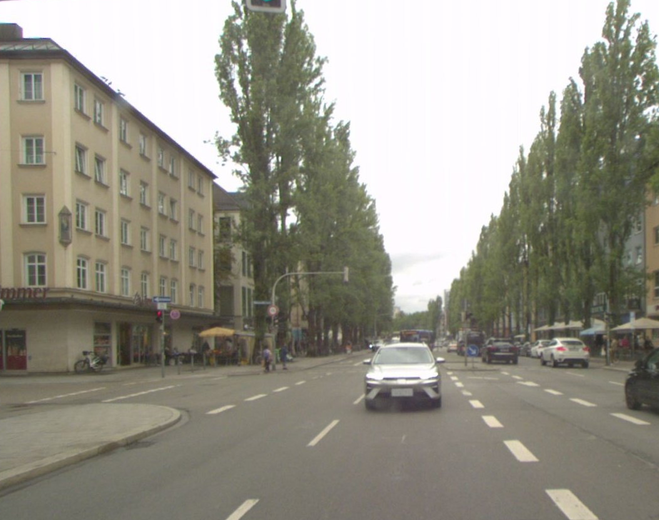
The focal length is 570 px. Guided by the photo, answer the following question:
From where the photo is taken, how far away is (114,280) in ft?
115

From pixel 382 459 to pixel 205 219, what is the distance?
44.0 metres

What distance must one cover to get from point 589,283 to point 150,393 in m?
40.6

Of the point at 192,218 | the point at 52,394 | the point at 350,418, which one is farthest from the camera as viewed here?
the point at 192,218

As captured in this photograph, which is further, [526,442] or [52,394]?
[52,394]

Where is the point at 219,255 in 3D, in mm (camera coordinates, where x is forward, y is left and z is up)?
(55032, 9574, 83)

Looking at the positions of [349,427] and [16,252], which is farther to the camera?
[16,252]

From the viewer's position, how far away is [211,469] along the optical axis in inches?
307

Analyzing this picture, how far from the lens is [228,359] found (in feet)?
137

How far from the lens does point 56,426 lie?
12.6m

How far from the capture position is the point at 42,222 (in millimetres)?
36095

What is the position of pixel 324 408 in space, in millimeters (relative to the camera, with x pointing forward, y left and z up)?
(14330, 75, -3821)

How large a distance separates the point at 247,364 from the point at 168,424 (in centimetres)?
2680

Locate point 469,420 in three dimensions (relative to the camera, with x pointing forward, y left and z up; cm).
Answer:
(1099, -288, -328)

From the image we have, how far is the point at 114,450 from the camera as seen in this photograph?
9327 millimetres

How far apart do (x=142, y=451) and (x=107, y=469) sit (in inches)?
50.8

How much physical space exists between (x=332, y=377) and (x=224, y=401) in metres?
9.63

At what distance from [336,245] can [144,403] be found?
46006 millimetres

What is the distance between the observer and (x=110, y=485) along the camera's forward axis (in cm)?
732

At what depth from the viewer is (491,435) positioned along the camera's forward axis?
9.23 metres

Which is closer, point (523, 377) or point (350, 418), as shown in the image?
point (350, 418)

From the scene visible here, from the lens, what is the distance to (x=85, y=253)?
32.7 meters

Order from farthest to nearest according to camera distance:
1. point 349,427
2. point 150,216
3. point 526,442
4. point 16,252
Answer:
point 150,216 → point 16,252 → point 349,427 → point 526,442
